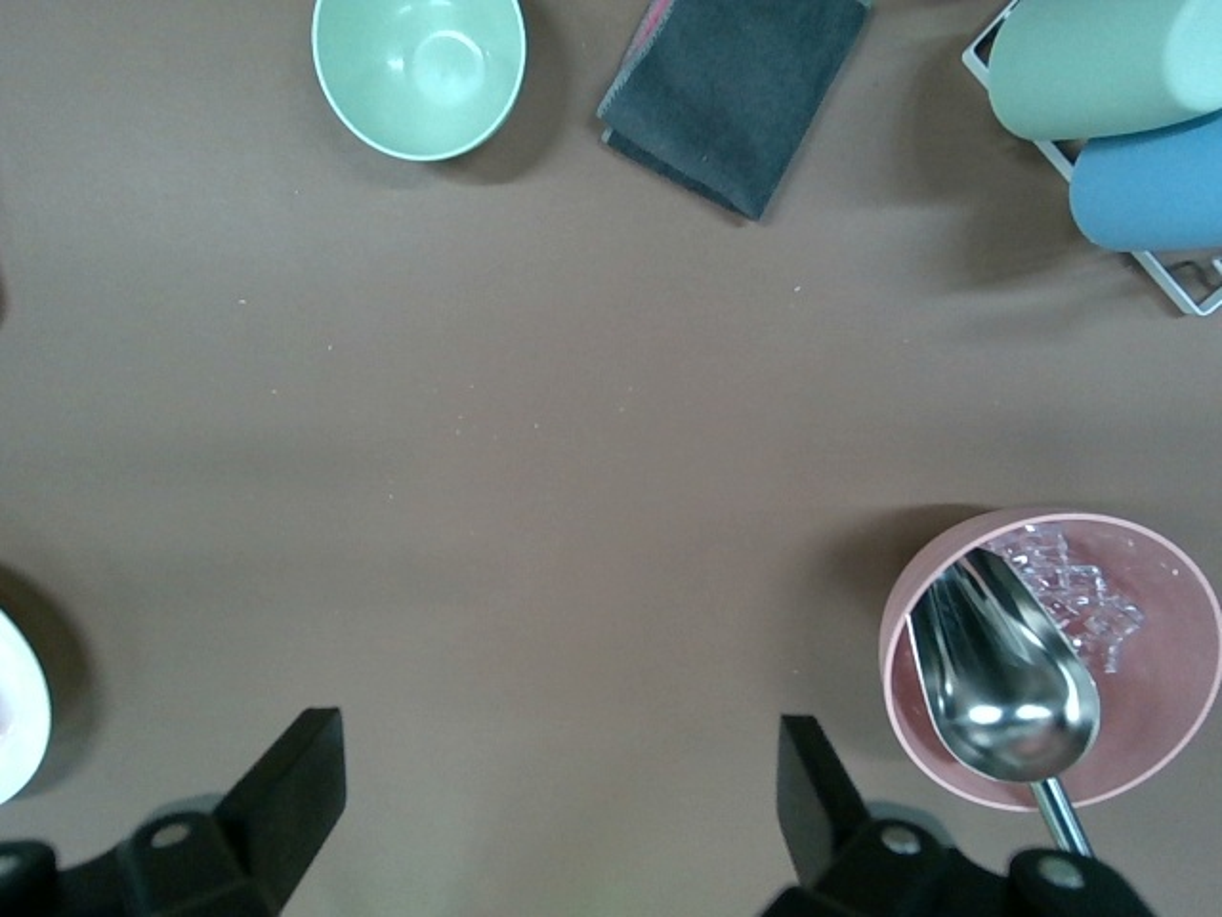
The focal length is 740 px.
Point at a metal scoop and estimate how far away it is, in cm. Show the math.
Location: (1003, 688)
Opposite edges: (954, 756), (1086, 668)
Span in pixels = √((1086 - 954)² + (756 - 668)²) = 159 px
Physical span ≈ 9.5 cm
Depth = focal length × physical span / span in pixels = 740 × 9.5 / 159 = 44.2 cm
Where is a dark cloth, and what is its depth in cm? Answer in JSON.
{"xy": [734, 86], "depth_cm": 43.9}
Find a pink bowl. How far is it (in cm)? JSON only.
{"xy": [1167, 631], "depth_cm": 46.5}
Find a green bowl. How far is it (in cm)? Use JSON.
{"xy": [421, 67], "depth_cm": 44.7}
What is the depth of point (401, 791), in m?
0.587
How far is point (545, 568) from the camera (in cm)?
53.5
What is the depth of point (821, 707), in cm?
55.2
